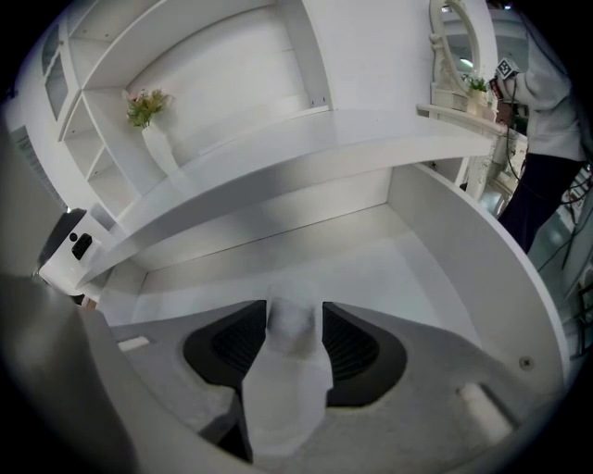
Distance between pixel (234, 139) and pixel (276, 319) please
Report lengths in inches. No need to be exact.
17 inches
What depth does the camera see pixel (168, 301) at? Report lengths in inches. No need to be exact.
7 inches
Give the 3D distance separating pixel (203, 217) and pixel (168, 301). Report lengths in inches. No need to be exact.
9 inches
Tell me how far into the scene pixel (258, 218) sits, measured from the camera. Report lengths in inches. No need to be exact.
7 inches
